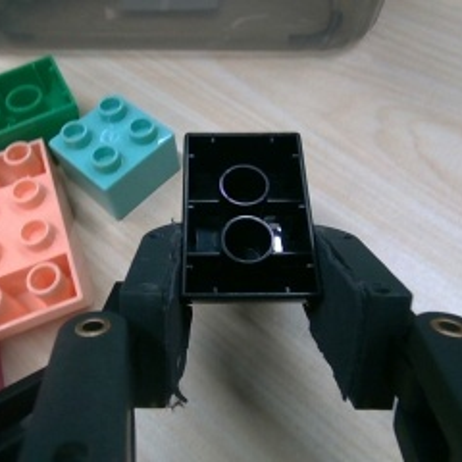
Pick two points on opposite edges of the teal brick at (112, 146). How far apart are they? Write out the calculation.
True size ≈ 3.5 cm
Edges: (87, 116), (151, 191)
Size in pixels = sqrt((151 - 87)^2 + (191 - 116)^2) = 99 px
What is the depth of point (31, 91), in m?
0.154
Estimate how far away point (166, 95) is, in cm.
18.0
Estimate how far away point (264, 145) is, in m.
0.101
